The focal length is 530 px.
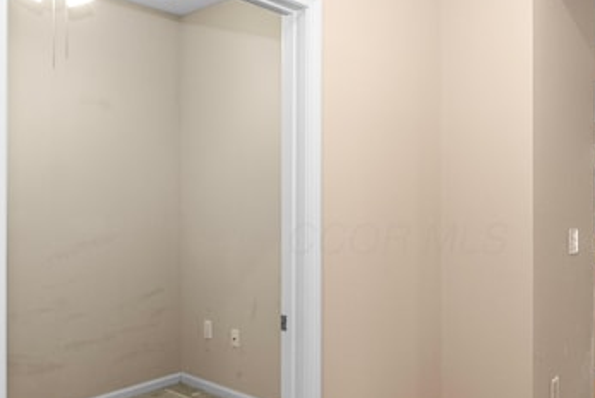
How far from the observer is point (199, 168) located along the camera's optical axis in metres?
3.88

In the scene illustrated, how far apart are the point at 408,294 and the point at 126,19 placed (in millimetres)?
2677

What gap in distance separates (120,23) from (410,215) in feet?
8.12

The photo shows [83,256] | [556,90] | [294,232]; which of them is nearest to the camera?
[294,232]

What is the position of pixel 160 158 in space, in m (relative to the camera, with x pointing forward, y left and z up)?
(3.95, 0.91, 0.26)

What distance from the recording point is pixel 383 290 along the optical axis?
215 centimetres

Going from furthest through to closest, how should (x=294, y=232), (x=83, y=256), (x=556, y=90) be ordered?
1. (x=83, y=256)
2. (x=556, y=90)
3. (x=294, y=232)

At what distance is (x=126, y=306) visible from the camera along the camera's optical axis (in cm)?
377

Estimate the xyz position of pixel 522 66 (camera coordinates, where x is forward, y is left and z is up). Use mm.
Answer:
(2152, -945, 561)

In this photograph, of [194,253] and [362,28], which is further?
[194,253]

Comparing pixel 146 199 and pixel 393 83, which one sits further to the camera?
pixel 146 199

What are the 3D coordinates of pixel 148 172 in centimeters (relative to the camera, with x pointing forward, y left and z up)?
(390, 97, 17)

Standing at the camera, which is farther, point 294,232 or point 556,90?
point 556,90

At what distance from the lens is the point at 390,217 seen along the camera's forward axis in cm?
219

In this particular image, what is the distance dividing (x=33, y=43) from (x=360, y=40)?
2195 mm

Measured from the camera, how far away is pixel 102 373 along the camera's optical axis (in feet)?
12.0

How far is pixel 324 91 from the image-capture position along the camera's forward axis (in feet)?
6.42

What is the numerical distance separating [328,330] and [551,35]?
63.9 inches

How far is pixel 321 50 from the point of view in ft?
6.37

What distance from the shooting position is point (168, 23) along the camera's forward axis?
3995mm

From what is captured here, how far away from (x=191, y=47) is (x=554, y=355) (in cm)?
308

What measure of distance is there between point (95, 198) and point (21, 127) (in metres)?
0.56

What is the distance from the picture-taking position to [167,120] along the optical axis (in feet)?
13.1
